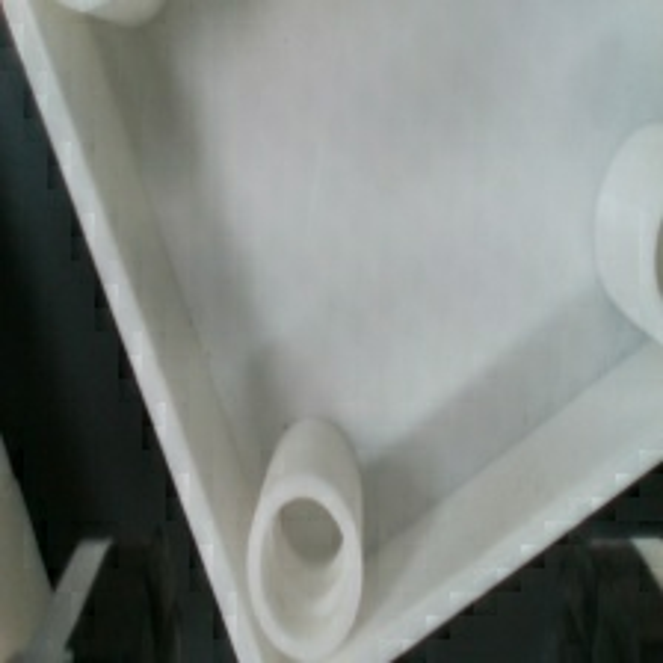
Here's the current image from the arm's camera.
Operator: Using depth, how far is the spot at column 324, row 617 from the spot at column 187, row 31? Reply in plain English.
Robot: Around 10.7 centimeters.
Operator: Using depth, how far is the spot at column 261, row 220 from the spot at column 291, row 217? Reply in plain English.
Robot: Around 0.9 centimeters.
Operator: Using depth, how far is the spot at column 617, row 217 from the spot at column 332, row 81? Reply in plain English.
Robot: Around 8.4 centimeters.
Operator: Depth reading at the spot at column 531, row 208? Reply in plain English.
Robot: 14.2 centimeters.
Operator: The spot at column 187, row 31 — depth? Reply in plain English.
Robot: I'd estimate 13.9 centimeters.
